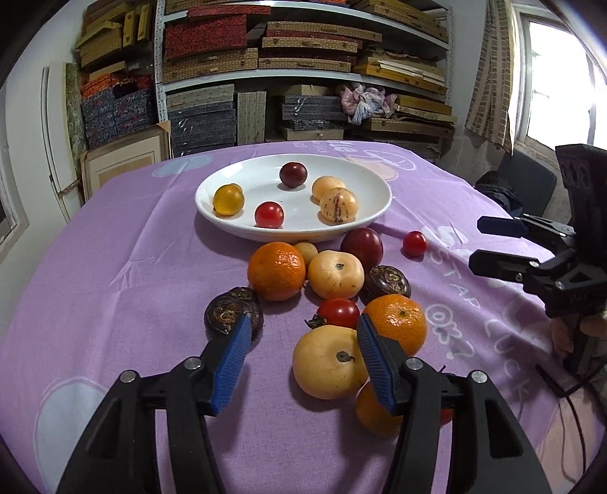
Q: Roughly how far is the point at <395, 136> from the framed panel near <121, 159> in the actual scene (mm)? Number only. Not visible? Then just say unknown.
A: 1659
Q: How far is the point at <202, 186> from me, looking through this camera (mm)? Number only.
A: 283
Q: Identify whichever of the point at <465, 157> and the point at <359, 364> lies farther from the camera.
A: point at <465, 157>
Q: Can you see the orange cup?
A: no
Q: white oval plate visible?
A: yes
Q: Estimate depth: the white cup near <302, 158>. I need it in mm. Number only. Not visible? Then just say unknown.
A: unknown
